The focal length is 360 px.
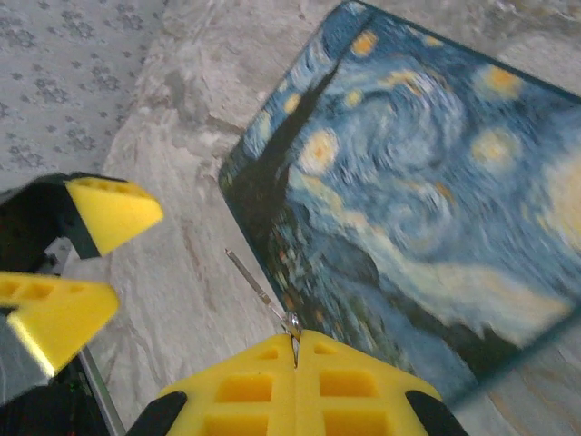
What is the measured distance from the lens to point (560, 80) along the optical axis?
6.91 inches

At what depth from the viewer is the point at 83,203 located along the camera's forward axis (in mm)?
236

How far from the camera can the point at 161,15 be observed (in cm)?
65.4

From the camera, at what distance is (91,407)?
40.2 cm

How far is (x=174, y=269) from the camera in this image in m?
0.370

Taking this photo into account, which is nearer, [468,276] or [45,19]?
[468,276]

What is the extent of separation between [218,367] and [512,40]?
227 millimetres

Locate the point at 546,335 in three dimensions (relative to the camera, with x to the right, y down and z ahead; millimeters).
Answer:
(70, 32, 96)

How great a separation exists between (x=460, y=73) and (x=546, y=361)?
0.419 feet

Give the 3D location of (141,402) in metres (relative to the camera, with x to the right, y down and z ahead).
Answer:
(-0.150, 0.184, 0.350)

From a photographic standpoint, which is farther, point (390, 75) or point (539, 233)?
point (390, 75)

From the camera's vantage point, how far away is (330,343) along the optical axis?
0.274 ft

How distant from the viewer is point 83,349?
477mm

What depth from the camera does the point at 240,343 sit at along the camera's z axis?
279 millimetres

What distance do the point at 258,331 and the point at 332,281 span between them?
14.3 centimetres

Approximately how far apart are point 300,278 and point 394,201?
0.053m

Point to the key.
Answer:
(259,289)

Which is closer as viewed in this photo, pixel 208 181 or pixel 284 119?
pixel 284 119
